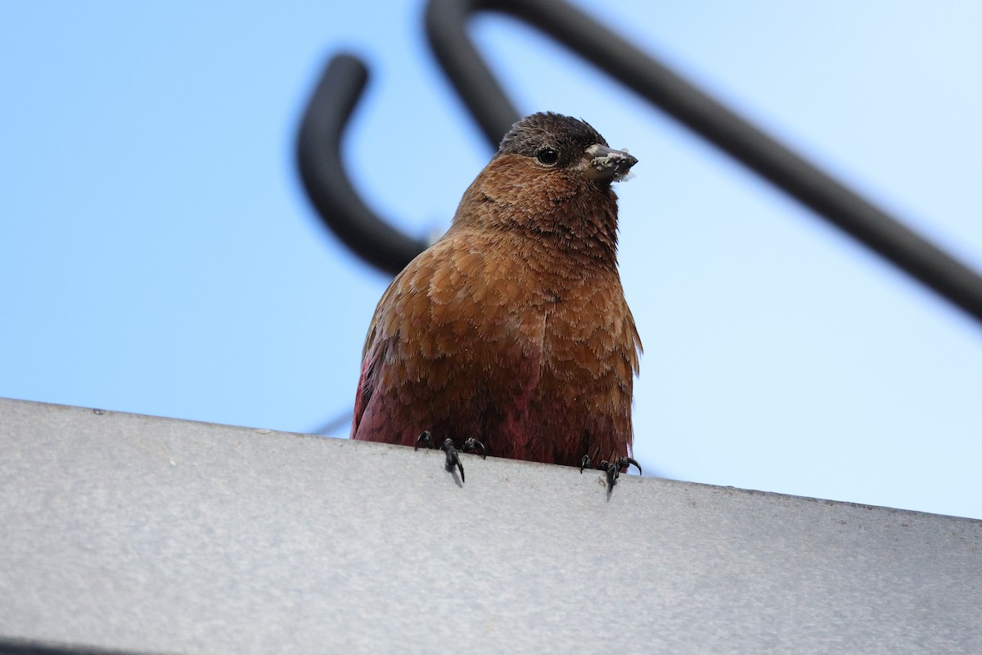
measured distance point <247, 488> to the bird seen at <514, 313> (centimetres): 12.5
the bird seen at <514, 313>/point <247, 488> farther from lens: bird seen at <514, 313>
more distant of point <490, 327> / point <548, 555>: point <490, 327>
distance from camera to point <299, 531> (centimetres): 29.0
